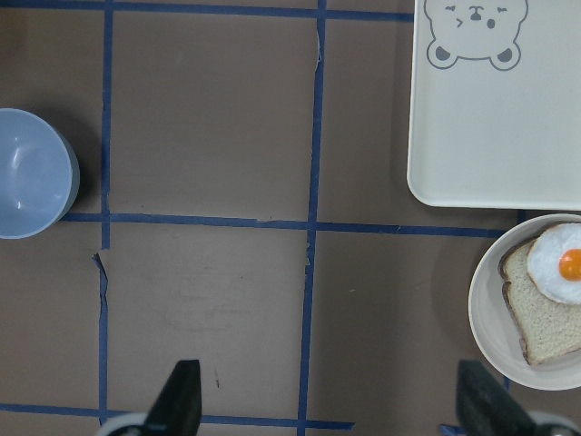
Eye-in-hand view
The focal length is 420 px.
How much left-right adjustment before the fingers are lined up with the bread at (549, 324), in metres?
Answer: Lining my fingers up with the bread at (549, 324) takes a sideways move of 0.275 metres right.
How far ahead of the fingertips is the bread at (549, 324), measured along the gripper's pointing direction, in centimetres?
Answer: To be level with the bread at (549, 324), the gripper must still advance 30.6 centimetres.
